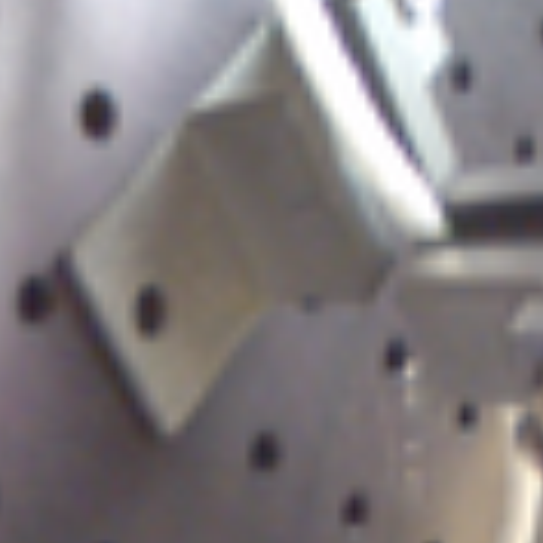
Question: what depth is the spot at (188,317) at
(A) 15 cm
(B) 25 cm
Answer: (A) 15 cm

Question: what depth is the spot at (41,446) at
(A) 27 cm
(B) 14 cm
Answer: (B) 14 cm

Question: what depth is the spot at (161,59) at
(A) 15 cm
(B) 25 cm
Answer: (A) 15 cm

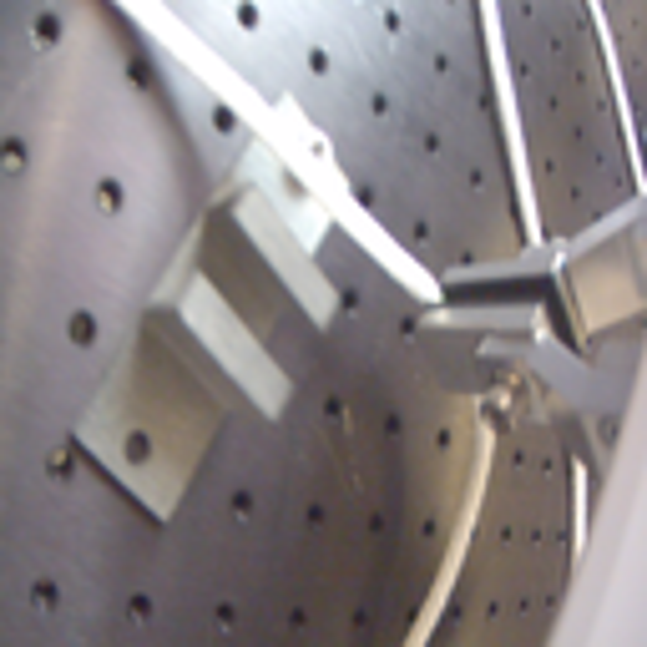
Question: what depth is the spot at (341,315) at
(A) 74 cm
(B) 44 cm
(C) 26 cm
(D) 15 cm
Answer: (D) 15 cm

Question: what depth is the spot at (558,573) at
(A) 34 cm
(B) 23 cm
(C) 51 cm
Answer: (B) 23 cm

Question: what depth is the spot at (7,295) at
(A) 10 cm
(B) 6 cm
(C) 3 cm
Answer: (A) 10 cm

